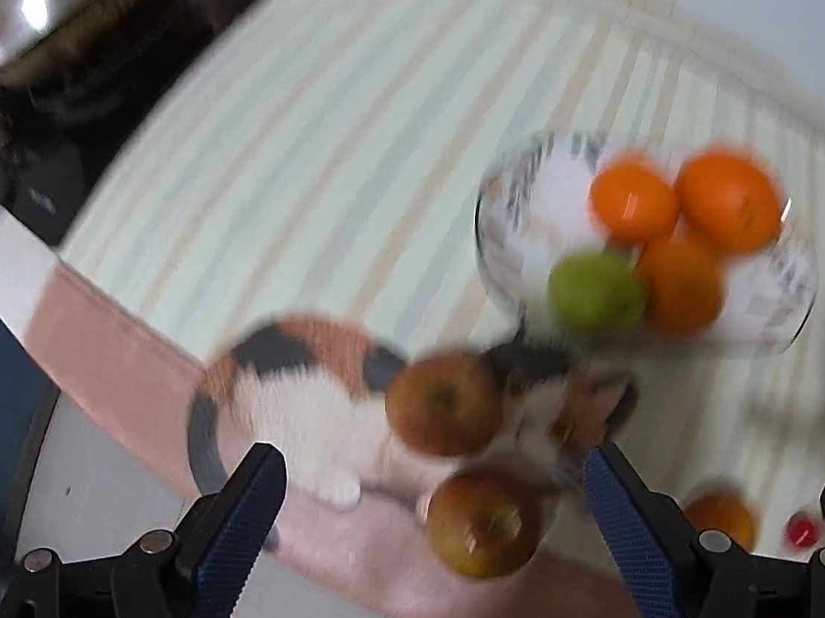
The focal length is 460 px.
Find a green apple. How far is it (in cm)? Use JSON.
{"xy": [596, 290], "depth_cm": 23.1}
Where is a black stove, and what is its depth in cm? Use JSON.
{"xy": [88, 119], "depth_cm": 37.1}
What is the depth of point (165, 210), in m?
0.332
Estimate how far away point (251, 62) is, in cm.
38.0
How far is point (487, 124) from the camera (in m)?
0.339
